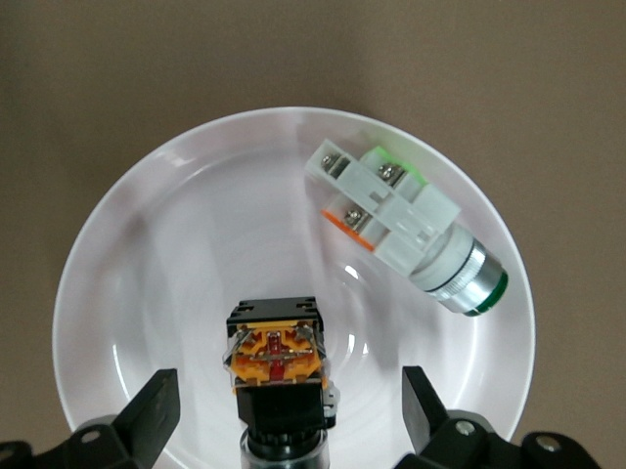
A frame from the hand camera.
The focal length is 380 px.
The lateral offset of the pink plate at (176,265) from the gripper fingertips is 46 mm left.
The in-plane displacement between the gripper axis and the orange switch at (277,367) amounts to 3 mm left and 18 mm up.
